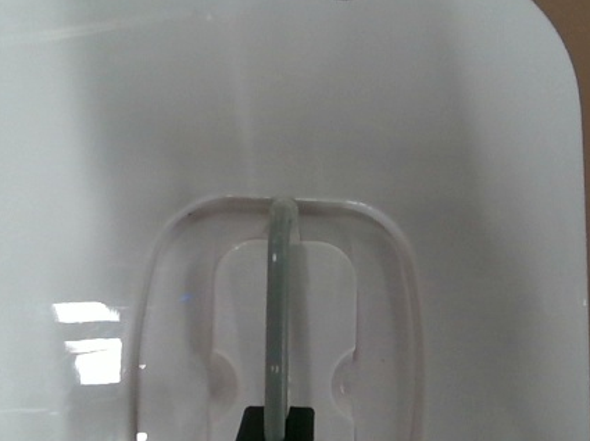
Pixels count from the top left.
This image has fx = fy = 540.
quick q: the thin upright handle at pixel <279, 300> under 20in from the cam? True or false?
True.
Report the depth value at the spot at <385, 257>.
202mm.
